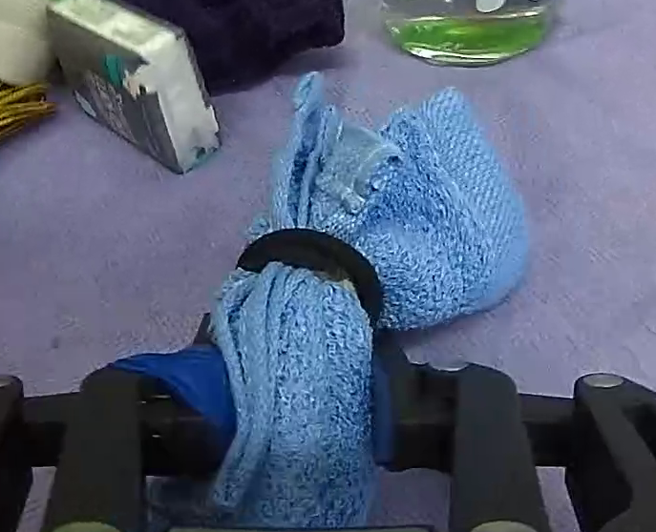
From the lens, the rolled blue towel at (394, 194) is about 14.3 cm away.
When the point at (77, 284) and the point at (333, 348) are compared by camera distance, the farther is the point at (77, 284).
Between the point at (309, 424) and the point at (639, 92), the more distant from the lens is the point at (639, 92).
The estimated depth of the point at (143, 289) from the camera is 19.6 cm.
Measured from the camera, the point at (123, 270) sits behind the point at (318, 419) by 8.7 cm.
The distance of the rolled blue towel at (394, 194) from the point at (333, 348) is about 3.9 cm.
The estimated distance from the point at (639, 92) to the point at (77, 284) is 19.3 cm.
